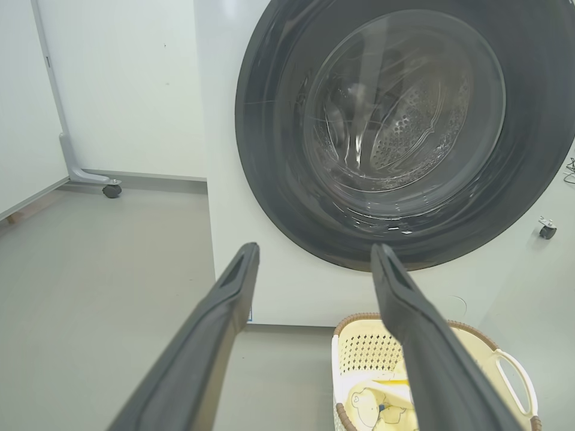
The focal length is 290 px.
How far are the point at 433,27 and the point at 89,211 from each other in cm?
115.3

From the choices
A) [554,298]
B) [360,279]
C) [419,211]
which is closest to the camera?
[419,211]

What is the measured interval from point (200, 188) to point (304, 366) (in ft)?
2.865

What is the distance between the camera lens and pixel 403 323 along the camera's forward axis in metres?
0.079

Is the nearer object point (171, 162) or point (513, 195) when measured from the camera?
point (513, 195)

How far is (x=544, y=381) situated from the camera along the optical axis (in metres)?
0.572

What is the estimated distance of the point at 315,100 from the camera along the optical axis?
0.425 meters

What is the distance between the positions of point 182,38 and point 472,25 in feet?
2.857

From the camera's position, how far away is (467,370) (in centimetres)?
5.8

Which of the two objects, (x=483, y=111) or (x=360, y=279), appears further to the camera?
(x=360, y=279)

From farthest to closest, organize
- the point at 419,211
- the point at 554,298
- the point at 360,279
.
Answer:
the point at 554,298 > the point at 360,279 > the point at 419,211

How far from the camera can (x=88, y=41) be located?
95.2 cm

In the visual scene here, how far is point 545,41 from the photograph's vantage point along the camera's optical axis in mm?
324

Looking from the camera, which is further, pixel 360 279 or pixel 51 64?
pixel 51 64

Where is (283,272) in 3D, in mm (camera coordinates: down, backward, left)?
(108, -567, 7)

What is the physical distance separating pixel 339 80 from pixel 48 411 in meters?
0.718

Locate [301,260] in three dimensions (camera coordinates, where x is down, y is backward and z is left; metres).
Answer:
(0.084, -0.551, -0.026)

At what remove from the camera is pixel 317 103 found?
1.410ft

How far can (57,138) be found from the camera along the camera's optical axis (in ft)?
3.506

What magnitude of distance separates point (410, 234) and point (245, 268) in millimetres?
442

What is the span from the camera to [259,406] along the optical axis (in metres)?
0.531

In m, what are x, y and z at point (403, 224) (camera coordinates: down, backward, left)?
(0.016, -0.487, -0.196)

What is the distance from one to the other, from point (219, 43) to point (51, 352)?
2.169ft
